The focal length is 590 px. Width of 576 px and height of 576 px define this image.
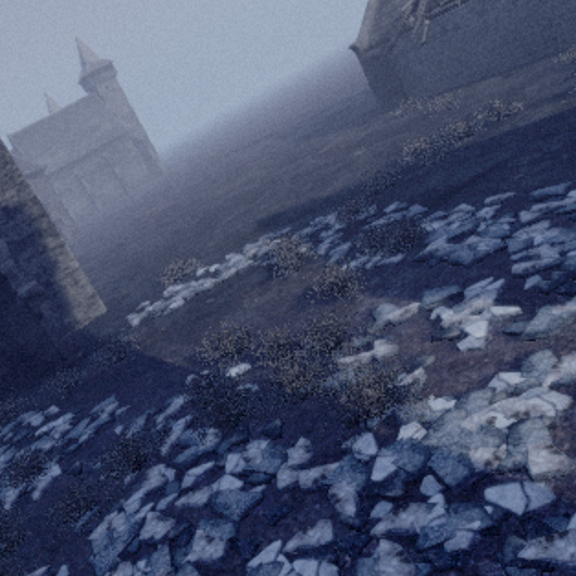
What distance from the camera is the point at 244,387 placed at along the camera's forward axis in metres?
8.42

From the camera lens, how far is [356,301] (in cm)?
992

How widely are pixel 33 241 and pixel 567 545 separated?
16127 millimetres

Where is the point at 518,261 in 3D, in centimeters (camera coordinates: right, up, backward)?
(308, 36, -868)

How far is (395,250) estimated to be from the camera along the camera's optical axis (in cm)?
1070

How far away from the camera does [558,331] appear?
673 centimetres

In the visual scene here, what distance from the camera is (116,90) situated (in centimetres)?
7391

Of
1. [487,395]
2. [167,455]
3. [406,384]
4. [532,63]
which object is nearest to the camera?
[487,395]

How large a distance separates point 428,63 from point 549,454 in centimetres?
2233

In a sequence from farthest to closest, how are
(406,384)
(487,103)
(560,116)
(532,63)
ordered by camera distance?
(532,63), (487,103), (560,116), (406,384)

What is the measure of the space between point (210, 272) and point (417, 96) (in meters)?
14.4

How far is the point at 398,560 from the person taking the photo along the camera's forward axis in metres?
4.77

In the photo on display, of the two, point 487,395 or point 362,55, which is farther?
point 362,55

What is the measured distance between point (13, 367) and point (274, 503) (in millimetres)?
10949

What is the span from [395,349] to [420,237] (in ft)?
12.1

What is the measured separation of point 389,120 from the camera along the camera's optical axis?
81.8 feet

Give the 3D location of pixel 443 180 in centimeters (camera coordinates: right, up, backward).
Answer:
(332, 239, -1381)

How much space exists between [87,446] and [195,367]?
2327mm

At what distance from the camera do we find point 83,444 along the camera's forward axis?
31.7 feet

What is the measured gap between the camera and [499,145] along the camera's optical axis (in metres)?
14.2

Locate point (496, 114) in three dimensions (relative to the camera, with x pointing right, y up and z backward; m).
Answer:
(5.18, 4.45, -16.15)

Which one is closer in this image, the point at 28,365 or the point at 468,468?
the point at 468,468

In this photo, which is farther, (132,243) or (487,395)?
(132,243)
